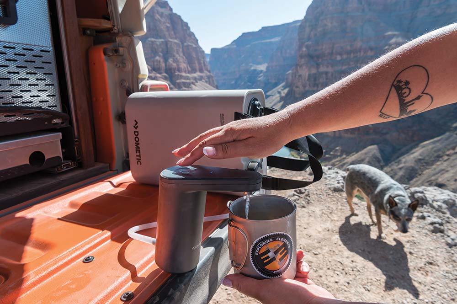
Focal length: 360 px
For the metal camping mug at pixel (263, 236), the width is 9 centimetres.
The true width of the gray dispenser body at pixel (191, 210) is 7 centimetres.
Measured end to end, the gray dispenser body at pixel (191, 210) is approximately 16 centimetres.
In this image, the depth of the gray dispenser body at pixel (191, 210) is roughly 51 centimetres.
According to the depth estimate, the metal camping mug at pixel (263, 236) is 46 centimetres from the camera.
